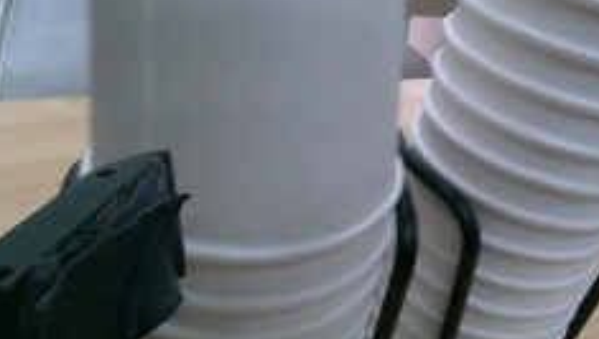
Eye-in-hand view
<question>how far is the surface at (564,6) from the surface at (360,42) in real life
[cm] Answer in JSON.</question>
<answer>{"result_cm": 6.3}</answer>
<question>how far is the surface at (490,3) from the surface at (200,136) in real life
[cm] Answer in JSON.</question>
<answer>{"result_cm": 9.3}</answer>
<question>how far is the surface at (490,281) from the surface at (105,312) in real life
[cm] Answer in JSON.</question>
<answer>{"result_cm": 14.4}</answer>
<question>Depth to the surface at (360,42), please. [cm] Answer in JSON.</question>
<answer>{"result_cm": 11.8}</answer>
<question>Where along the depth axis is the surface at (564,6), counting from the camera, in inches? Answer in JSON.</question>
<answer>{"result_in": 5.4}</answer>
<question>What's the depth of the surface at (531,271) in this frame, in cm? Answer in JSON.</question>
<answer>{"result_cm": 18.1}</answer>
